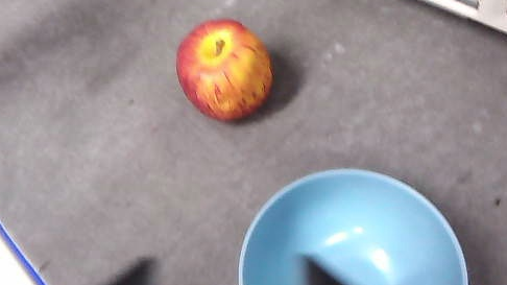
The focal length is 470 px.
Give your best guess for how wide the apple is. Use cm. roughly 7.8 centimeters
Order the bowl and the blue strip by distance to the camera: which is closest? the bowl
